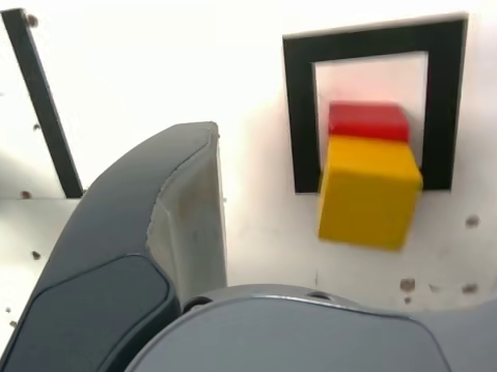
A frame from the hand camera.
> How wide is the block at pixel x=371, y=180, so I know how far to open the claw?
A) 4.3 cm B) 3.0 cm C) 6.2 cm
A
